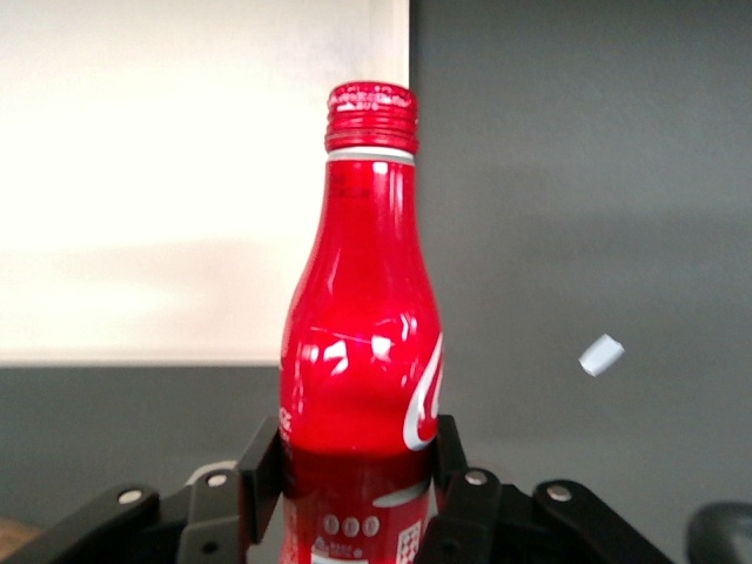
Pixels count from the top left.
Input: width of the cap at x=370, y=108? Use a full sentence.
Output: The physical width of the cap at x=370, y=108 comes out to 1.8 cm.
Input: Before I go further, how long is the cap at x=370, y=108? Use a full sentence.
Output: The object referred to as the cap at x=370, y=108 is roughly 2.6 cm long.
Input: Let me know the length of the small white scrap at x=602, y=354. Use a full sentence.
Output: Tip to tip, the small white scrap at x=602, y=354 measures about 3.1 cm.
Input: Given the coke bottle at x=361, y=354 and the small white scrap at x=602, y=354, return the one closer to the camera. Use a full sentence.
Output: The nearer to the camera, of the coke bottle at x=361, y=354 and the small white scrap at x=602, y=354, is the coke bottle.
